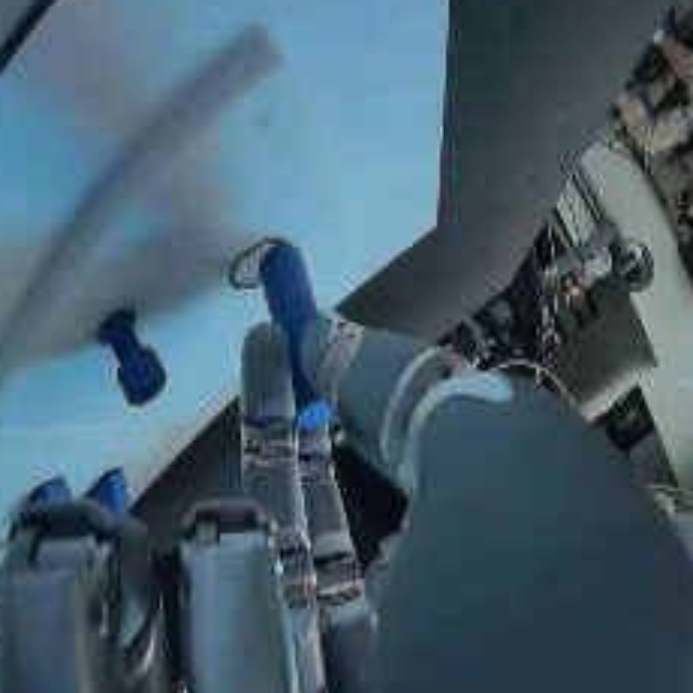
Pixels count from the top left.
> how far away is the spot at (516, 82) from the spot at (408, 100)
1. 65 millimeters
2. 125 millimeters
1.
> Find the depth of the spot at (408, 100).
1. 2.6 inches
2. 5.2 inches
2.
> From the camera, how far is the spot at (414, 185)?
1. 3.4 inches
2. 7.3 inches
2.
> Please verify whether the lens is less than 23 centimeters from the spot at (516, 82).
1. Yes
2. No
1.
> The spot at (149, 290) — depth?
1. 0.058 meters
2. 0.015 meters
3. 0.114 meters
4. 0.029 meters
3.
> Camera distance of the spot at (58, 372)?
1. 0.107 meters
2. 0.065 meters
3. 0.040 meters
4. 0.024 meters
1.
